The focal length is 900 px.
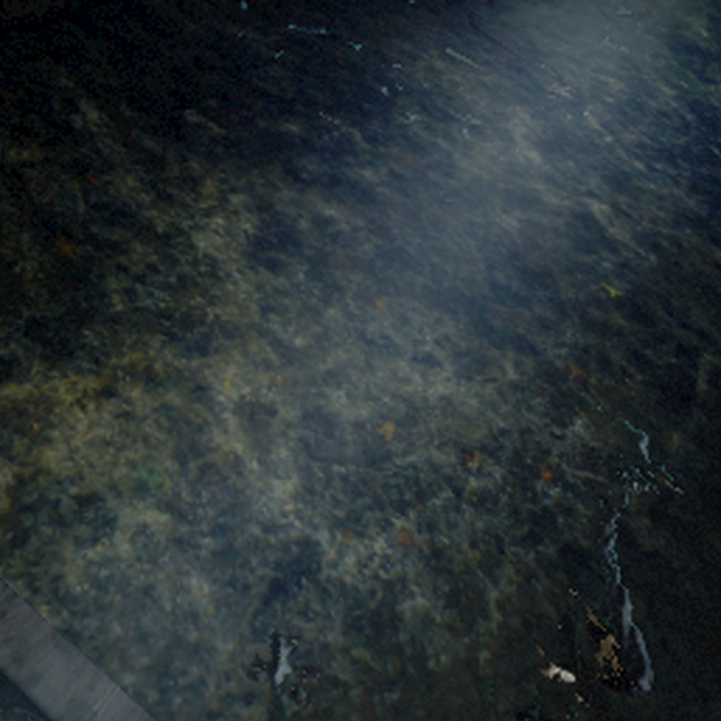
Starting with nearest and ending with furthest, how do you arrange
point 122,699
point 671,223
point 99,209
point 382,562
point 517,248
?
point 122,699, point 382,562, point 99,209, point 517,248, point 671,223

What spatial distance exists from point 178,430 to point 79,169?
127 centimetres

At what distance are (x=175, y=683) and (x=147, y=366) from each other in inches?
41.6

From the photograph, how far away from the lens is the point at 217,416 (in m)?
3.20

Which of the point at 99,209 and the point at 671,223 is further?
the point at 671,223

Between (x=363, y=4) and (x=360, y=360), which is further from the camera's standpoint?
(x=363, y=4)

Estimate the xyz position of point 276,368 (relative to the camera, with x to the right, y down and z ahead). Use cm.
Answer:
(-33, 1, 345)

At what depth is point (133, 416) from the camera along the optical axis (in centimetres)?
307

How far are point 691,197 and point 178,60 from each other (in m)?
3.34

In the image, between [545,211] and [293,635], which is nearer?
[293,635]

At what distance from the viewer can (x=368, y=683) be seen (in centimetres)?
286

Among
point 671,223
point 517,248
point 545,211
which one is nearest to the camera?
point 517,248

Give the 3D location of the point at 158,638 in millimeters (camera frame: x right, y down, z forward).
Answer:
(-592, 766, 2687)

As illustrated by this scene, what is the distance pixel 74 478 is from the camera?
9.36 ft

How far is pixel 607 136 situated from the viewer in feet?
20.3

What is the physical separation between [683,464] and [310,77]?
110 inches

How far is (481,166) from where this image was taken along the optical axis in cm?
514

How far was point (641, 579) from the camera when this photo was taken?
11.7ft

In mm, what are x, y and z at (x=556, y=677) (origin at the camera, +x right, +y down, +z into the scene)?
(571, 937, 3159)

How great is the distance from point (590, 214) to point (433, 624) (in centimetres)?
289

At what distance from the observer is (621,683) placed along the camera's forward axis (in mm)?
3255

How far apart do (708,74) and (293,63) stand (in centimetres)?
440

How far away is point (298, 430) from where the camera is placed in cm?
332
